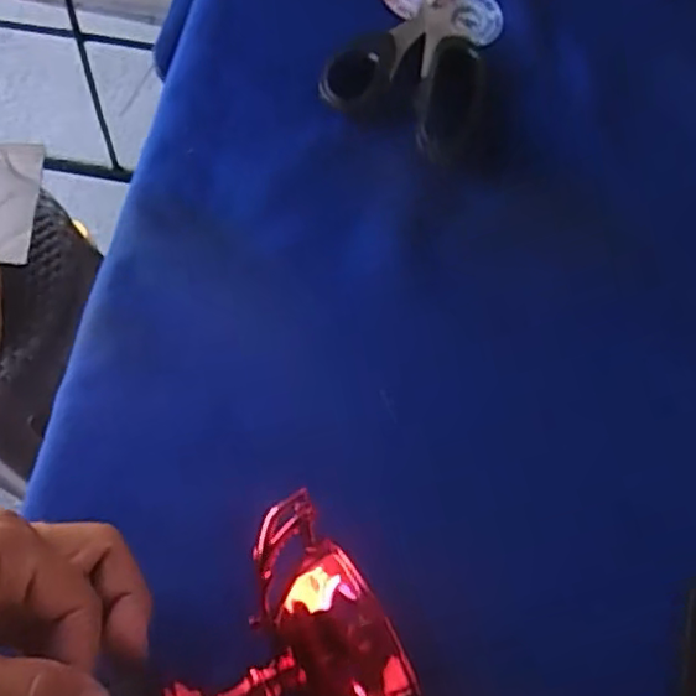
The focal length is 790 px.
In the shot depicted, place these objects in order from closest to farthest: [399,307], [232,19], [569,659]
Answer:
[569,659]
[399,307]
[232,19]

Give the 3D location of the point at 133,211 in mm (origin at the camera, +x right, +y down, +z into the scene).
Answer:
(-117, -74, 420)

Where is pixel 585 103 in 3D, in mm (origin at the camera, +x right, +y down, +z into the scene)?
(136, -141, 461)

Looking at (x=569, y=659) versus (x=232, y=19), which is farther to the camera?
(x=232, y=19)

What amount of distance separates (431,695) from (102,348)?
0.753 feet

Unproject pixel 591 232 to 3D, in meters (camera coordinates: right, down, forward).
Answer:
(0.129, -0.062, 0.427)

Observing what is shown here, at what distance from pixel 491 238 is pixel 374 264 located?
6.3 cm

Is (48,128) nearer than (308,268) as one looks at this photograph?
No

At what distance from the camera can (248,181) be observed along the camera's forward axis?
16.92 inches

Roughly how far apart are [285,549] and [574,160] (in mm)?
267

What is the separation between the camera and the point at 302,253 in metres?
0.418

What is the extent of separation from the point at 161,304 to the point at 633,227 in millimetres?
253

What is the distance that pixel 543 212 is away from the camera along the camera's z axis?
430mm

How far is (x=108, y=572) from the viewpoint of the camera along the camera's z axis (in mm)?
298

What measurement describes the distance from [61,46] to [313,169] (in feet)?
4.158

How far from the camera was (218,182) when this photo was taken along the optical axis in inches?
16.82

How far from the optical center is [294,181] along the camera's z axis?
0.431m

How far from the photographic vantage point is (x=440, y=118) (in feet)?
1.472

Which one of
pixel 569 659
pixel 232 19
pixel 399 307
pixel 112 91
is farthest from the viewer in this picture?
pixel 112 91

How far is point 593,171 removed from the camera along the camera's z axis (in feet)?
1.451

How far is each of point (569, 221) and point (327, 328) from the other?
0.468 ft

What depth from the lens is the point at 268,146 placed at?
0.437 m

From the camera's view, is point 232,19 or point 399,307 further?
point 232,19
